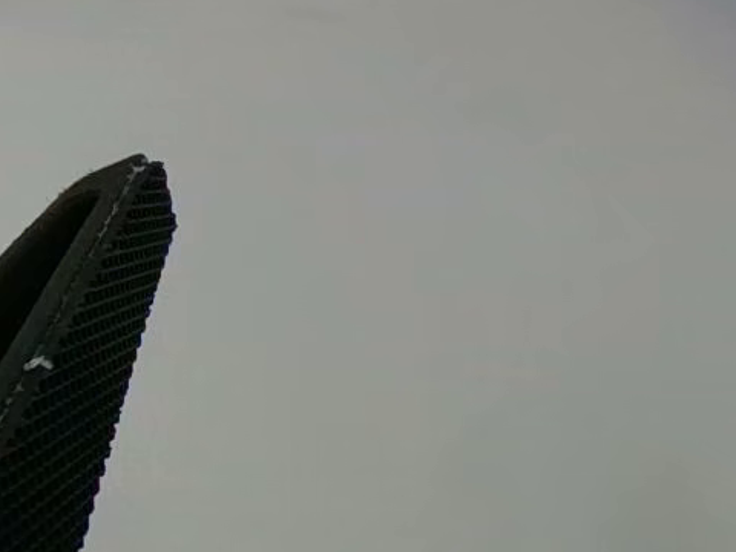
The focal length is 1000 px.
I want to know how far pixel x=301, y=433 is from the camera. (in centimetres) Tell me briefly.
26.7 centimeters.
Tell me how far into the scene pixel x=353, y=262 sits, measured from the camera. (in centimetres) Answer in a sentence.
I'd say 31.5 centimeters.
i need the depth for pixel x=48, y=246
(in centimetres) Answer in a sentence.
It's 11.0 centimeters away.
